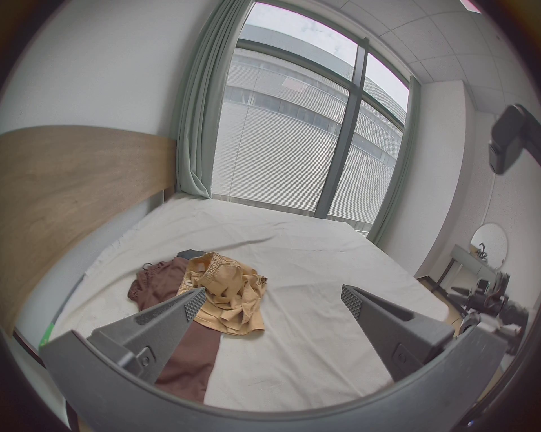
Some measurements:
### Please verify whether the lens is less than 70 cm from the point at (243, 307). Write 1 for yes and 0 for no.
1

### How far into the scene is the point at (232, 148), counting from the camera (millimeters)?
1278 mm

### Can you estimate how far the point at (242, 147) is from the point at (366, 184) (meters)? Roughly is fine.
1.59 m

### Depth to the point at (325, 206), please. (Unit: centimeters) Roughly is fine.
165 cm

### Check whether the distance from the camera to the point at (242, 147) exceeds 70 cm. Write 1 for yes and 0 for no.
1

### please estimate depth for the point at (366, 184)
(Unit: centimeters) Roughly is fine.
169 cm

